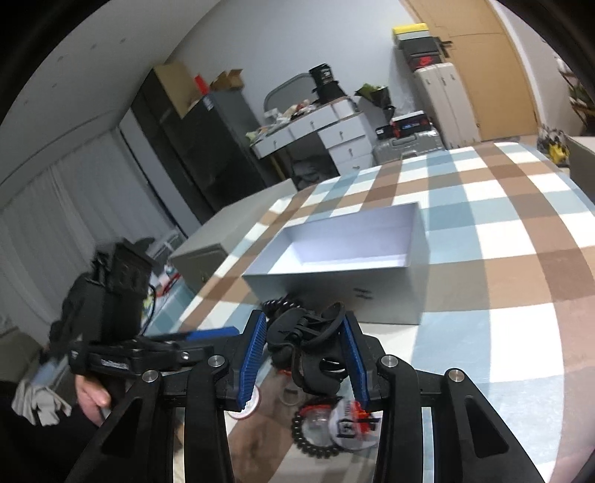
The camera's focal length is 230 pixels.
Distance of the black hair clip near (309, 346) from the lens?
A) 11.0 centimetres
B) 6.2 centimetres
A

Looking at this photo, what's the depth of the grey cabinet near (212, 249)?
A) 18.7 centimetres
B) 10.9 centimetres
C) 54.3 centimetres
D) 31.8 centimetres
C

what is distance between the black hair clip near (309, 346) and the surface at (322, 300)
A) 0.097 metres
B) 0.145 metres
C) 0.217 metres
A

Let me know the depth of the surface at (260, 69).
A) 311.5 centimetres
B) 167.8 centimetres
B

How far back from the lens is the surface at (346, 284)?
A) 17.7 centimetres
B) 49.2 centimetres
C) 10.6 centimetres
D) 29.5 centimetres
A

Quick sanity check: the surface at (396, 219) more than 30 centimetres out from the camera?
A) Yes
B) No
B

